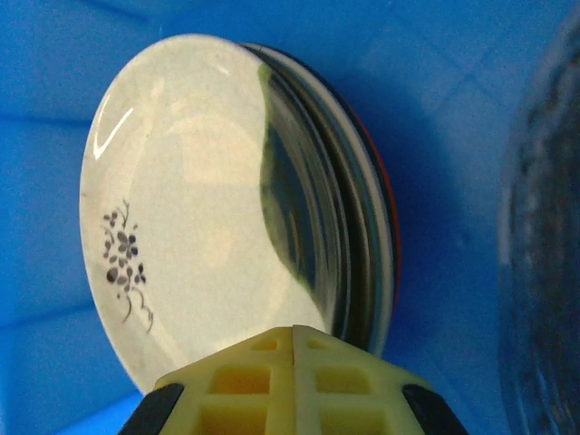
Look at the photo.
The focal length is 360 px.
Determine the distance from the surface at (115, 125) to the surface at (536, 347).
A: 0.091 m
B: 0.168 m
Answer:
B
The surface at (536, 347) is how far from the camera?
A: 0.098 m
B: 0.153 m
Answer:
A
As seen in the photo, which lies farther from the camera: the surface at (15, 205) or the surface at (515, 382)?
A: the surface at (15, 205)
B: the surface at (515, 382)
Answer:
A
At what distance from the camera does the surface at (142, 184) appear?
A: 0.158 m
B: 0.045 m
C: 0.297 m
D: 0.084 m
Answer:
A
